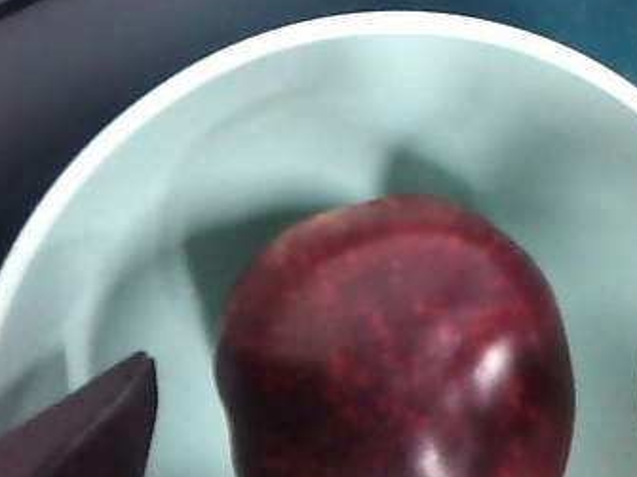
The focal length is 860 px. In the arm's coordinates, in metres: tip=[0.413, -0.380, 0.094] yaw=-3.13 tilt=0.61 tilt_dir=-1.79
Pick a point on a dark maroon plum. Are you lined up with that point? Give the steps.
Dark maroon plum: at (398, 386)
Where the gripper would land if lowered straight down: (409, 372)
Gap right in the picture ≈ -0.003 m
Gap up in the picture ≈ -0.001 m
Picture right, in the arm's axes = (cos(yaw), sin(yaw)) = (cos(-3.13), sin(-3.13)) = (-1.000, -0.012)
Picture up, in the arm's axes = (-sin(yaw), cos(yaw)) = (0.012, -1.000)
Move = gap right × picture right + gap up × picture up = -0.003 × (-1.000, -0.012) + (-0.001) × (0.012, -1.000) = (0.003, 0.001) m
Target = tip + move = (0.413, -0.380) + (0.003, 0.001) = (0.416, -0.379) m
Length of the move = √(0.003² + 0.001²) = 0.003 m
Lined up (within 0.02 m)? 0.003 < 0.02, so yes
